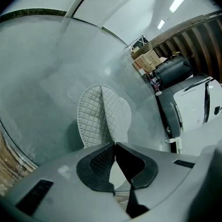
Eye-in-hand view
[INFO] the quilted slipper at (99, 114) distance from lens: 125mm
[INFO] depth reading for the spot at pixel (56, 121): 111mm
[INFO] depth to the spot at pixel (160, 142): 443mm
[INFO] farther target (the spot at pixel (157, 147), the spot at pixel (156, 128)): the spot at pixel (156, 128)
